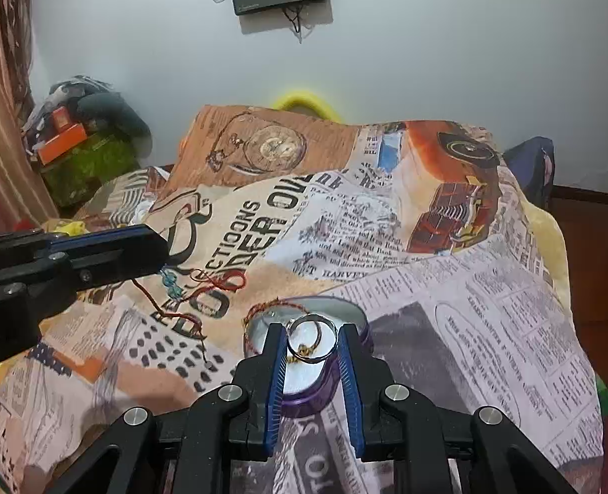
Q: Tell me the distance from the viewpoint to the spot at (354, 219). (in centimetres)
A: 37.4 centimetres
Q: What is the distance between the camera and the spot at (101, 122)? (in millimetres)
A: 1294 millimetres
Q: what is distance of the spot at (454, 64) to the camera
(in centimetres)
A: 107.4 centimetres
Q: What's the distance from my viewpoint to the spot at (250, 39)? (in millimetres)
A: 1173 millimetres
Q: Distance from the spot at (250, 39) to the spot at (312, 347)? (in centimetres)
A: 142.4 centimetres
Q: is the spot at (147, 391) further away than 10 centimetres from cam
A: Yep
